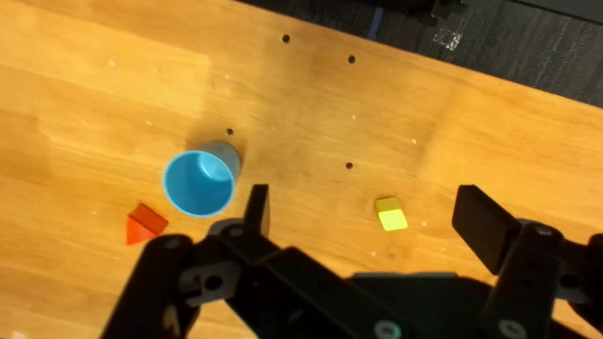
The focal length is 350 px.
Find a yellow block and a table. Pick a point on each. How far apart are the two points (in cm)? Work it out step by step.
Yellow block: at (391, 214), depth ≈ 44.3 cm
Table: at (306, 117), depth ≈ 43.6 cm
Gap in the image plane ≈ 16.4 cm
Depth gap = 44.3 - 43.6 = 0.7 cm
Straight-line distance = sqrt(gap in the image plane^2 + depth gap^2) = sqrt(16.4^2 + 0.7^2) = 16.4 cm
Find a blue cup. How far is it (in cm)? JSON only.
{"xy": [202, 180], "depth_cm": 45.4}
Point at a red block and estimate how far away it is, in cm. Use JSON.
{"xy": [145, 223], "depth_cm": 46.2}
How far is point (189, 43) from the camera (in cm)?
41.6
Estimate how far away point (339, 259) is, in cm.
49.6
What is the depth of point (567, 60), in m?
1.143
